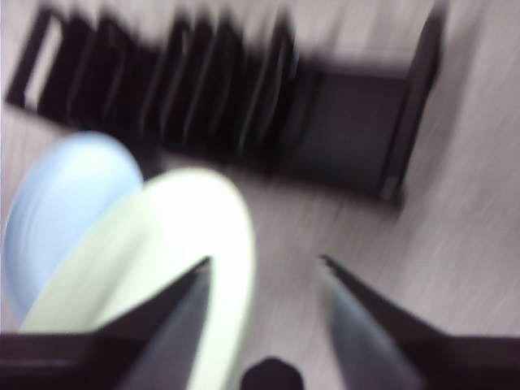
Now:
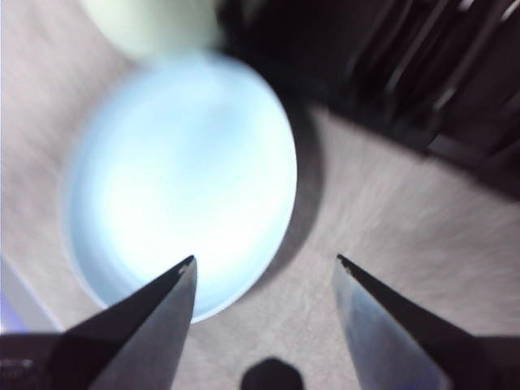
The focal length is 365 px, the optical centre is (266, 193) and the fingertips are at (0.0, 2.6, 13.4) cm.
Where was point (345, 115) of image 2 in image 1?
[181, 152]
